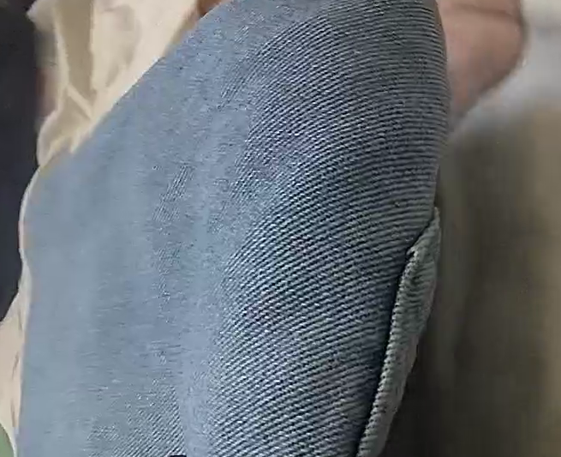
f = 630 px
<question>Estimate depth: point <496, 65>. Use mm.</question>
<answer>I'd say 169 mm.</answer>
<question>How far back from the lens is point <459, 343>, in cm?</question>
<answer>Point <459, 343> sits about 15.9 cm away.</answer>
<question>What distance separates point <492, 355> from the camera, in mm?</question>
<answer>Around 150 mm.</answer>
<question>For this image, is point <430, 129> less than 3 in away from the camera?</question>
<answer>no</answer>
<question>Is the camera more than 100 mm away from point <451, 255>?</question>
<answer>yes</answer>
